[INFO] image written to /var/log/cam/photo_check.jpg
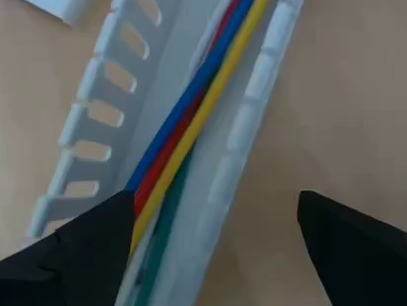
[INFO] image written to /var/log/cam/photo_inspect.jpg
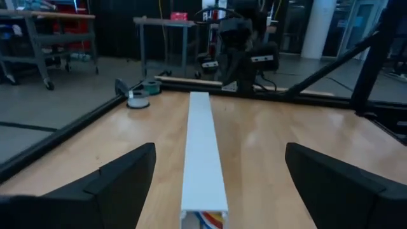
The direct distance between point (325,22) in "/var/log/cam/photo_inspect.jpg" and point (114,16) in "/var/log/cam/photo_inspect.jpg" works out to 4561 mm.
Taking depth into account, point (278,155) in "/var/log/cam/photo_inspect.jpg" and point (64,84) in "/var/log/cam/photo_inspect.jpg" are 3367 mm apart.
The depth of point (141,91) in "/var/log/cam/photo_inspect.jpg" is 594 mm.
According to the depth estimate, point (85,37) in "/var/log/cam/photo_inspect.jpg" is 3332 mm from the camera.
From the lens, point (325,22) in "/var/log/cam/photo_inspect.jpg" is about 4605 mm away.
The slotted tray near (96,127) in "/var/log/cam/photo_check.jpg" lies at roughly 117 mm from the camera.
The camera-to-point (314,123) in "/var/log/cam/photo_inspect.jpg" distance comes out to 557 mm.
